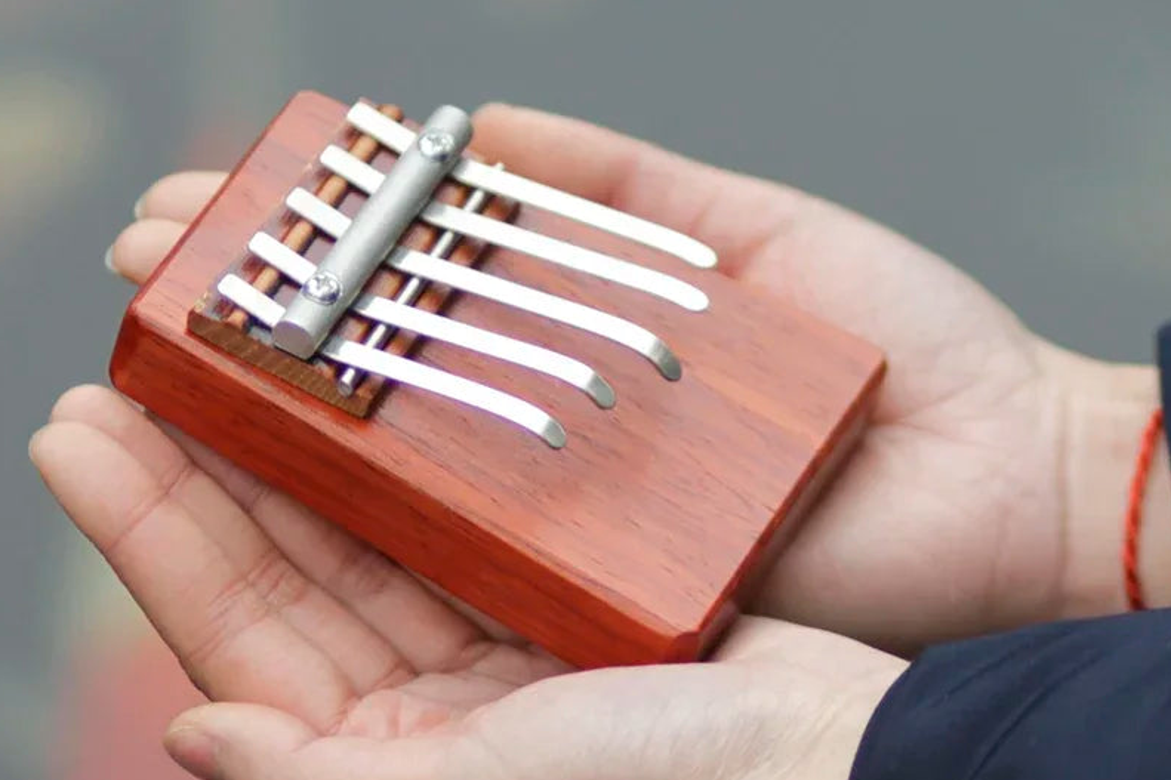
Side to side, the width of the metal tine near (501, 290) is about 4 millimeters.
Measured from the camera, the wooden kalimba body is 556 millimeters away.
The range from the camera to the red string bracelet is 581 millimeters.
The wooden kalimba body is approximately 65 millimeters in width.
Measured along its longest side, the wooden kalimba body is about 109 millimeters.
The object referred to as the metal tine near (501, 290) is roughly 69 millimeters long.
